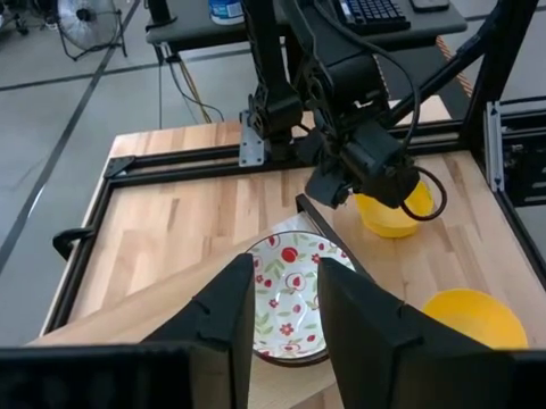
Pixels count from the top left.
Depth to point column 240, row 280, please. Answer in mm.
Approx. 86 mm

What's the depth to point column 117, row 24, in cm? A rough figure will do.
Approx. 320 cm

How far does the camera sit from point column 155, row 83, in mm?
Approx. 2780 mm

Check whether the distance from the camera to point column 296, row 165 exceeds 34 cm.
Yes

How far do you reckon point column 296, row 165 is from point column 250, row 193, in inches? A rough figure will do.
Approx. 4 in

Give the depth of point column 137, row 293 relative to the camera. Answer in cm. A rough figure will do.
Approx. 45 cm

